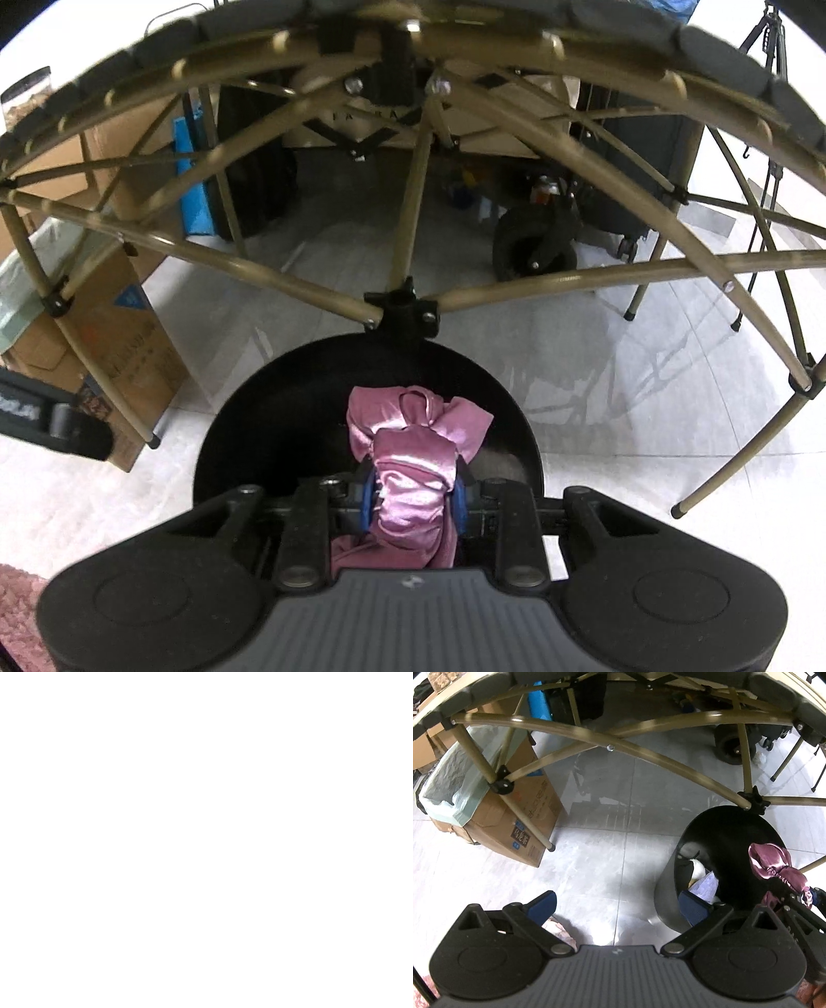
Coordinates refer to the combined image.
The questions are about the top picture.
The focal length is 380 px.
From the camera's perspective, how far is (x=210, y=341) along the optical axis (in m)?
0.650

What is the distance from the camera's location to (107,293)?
383 mm

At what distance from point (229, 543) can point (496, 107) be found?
0.562ft

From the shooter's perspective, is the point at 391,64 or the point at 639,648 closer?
the point at 639,648

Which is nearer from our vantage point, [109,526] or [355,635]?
[355,635]

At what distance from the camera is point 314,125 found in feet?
1.951

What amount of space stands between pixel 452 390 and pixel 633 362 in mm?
514

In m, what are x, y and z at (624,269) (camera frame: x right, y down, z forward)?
(0.125, -0.062, 0.199)

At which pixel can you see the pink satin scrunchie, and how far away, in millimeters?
(413, 445), 129 millimeters

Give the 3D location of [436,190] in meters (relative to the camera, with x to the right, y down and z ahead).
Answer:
(0.065, -0.534, 1.041)

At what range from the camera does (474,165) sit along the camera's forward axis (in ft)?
3.332

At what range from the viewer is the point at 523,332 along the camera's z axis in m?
0.671

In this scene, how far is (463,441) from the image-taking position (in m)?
0.145

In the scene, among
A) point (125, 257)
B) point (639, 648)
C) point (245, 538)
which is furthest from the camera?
point (125, 257)

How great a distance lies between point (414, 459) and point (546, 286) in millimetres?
146

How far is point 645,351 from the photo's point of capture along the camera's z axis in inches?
25.48

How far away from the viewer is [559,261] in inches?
25.95

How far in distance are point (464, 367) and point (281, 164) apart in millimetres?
619
